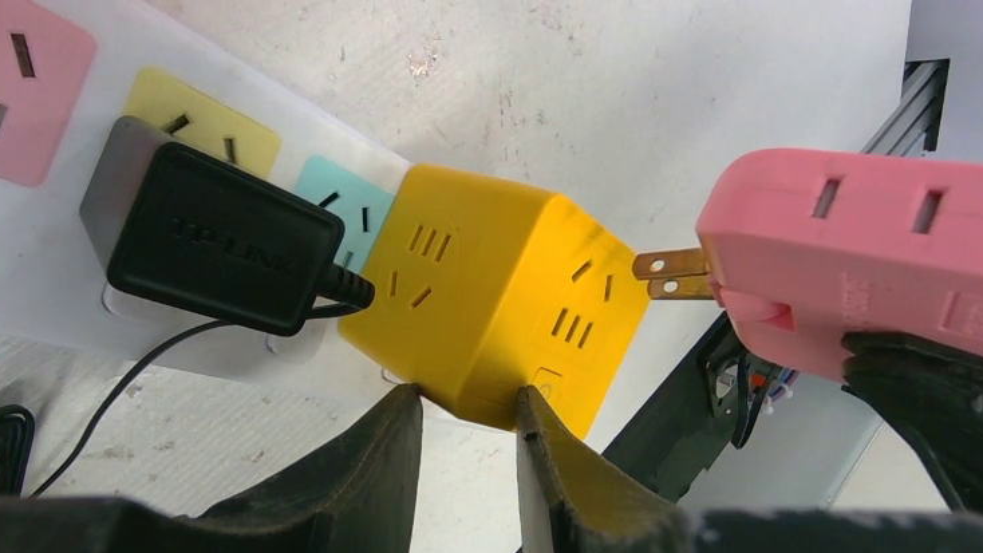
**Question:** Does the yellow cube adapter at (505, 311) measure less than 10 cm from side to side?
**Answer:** Yes.

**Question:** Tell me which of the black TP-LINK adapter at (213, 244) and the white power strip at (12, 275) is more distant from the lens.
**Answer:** white power strip

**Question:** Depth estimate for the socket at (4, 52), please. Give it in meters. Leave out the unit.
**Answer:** 0.108

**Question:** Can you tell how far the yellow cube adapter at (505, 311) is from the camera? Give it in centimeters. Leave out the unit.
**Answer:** 13.6

